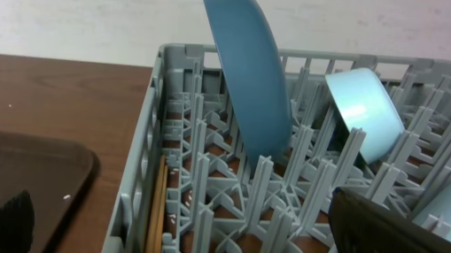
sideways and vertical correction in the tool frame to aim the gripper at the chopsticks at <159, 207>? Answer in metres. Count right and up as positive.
(-0.023, -0.126)
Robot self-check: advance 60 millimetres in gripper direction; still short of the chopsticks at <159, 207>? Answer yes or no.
yes
